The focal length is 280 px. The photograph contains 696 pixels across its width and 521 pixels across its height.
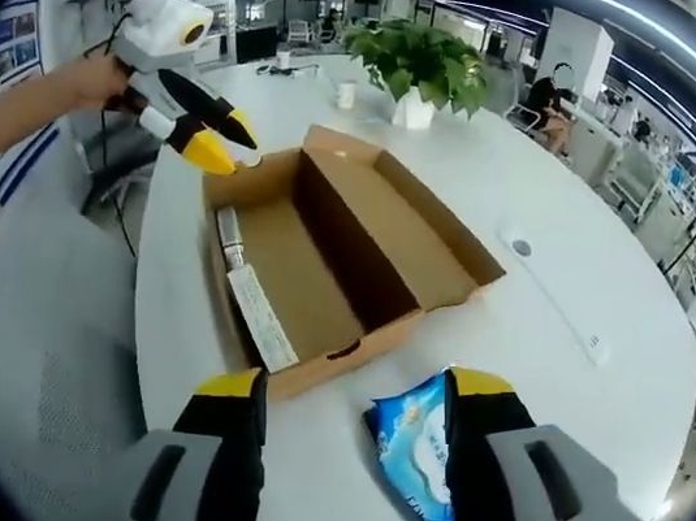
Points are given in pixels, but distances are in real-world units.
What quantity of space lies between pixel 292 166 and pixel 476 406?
1.279 ft

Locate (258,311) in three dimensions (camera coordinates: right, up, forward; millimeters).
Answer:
(-82, -47, 239)

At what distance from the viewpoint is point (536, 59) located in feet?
10.165

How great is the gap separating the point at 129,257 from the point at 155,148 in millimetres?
2143

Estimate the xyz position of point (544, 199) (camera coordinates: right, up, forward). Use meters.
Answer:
(0.471, 0.144, 0.523)

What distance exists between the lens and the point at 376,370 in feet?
0.902

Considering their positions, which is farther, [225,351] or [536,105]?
[536,105]

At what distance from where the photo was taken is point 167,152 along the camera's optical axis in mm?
535

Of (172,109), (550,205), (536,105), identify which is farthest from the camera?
(536,105)

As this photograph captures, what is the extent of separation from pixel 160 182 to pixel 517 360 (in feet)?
2.267

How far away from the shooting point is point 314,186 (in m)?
0.368

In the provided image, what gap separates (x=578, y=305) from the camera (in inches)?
13.27

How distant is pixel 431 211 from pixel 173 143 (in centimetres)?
34.4

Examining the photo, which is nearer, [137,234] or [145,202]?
[137,234]

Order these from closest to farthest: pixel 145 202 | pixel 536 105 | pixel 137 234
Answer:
pixel 137 234 → pixel 145 202 → pixel 536 105

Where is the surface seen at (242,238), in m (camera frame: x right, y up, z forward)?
(-0.150, 0.031, 0.371)

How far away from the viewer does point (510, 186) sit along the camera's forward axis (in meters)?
0.536

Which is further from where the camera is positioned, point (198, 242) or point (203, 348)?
point (198, 242)

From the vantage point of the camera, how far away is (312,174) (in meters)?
0.362

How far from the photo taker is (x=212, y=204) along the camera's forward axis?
1.184ft

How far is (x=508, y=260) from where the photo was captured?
389 mm

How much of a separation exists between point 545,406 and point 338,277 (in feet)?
1.057

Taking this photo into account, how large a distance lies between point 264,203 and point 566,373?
519 mm
